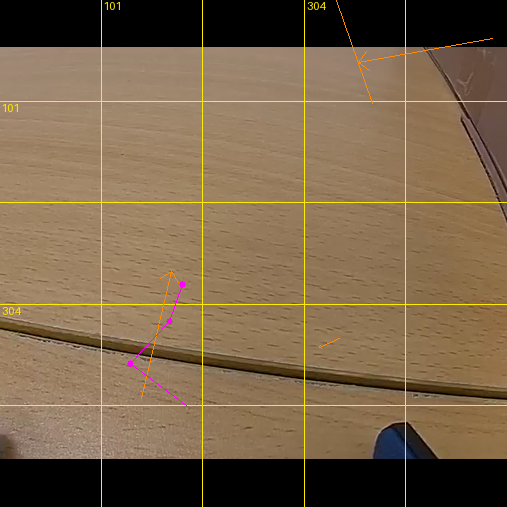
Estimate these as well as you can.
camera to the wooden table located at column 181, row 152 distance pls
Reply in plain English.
Somewhere near 186 millimetres.
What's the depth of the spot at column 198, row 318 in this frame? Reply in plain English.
Estimated at 134 millimetres.
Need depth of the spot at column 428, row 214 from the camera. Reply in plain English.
Approximately 182 millimetres.
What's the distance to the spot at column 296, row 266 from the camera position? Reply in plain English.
152 millimetres or so.
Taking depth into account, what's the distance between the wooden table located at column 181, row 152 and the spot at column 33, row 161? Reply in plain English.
Roughly 65 millimetres.
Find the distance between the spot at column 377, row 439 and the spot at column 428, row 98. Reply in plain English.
That's roughly 225 millimetres.
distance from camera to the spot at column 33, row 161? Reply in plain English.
The camera is 173 millimetres from the spot at column 33, row 161.
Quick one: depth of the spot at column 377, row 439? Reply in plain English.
Roughly 108 millimetres.
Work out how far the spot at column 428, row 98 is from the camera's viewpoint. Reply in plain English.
259 millimetres from the camera.
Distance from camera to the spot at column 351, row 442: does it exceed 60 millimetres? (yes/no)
Yes.
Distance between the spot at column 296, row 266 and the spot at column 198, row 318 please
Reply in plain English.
~39 millimetres
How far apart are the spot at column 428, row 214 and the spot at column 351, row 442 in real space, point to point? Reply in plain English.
The distance is about 108 millimetres.
